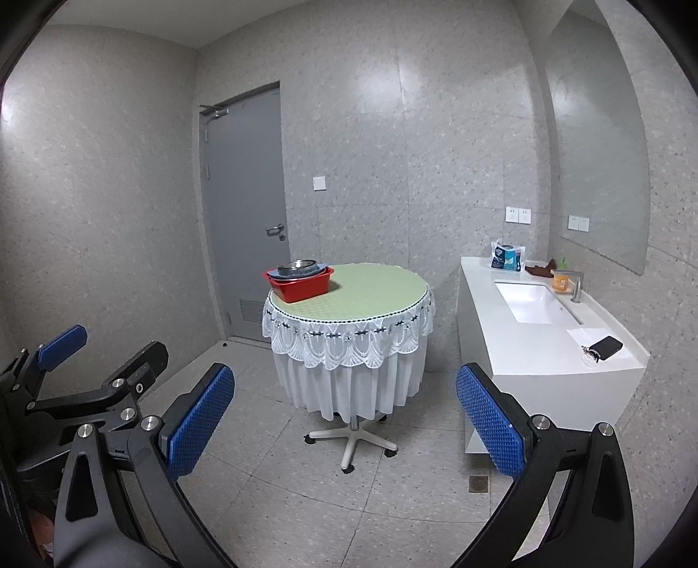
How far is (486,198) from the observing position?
1.330 m

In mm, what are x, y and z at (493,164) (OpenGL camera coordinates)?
(852, 693, -1248)

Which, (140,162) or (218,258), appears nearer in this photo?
(140,162)

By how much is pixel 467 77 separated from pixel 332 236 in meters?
1.366

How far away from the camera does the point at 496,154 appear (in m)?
1.219

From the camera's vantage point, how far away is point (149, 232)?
1573 mm

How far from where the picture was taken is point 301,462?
114.8 cm

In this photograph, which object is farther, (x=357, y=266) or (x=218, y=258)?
(x=218, y=258)

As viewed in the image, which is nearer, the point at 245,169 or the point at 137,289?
the point at 137,289

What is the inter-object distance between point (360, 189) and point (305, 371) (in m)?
1.159

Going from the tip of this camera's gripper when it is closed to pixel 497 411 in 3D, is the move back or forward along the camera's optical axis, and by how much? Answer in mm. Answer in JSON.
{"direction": "back", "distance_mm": 49}

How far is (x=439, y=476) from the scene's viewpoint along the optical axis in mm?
1001

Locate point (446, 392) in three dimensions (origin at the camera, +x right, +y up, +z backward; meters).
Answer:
(0.670, -0.690, -1.584)

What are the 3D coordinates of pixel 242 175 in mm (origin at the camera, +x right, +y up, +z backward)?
(-768, 837, -1810)

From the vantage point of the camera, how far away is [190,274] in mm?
1995

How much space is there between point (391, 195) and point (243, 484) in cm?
176.7

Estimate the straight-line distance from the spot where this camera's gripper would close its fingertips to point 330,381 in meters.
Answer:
0.696

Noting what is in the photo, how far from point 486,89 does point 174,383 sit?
298.0 centimetres

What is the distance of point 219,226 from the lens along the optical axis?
2039mm

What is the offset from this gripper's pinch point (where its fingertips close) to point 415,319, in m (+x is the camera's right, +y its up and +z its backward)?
(0.209, -0.059, -0.647)

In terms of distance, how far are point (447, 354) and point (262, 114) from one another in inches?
85.01

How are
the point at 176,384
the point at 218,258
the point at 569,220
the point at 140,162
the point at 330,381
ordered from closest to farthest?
the point at 330,381
the point at 569,220
the point at 140,162
the point at 176,384
the point at 218,258

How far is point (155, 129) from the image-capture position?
4.640 ft

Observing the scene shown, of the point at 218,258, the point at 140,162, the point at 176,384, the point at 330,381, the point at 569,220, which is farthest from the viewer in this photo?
the point at 218,258

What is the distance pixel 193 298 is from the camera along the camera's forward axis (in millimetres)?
2033

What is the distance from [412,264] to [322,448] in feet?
3.895

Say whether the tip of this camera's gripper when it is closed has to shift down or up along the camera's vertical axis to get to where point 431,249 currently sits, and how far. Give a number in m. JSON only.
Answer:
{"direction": "up", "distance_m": 0.261}
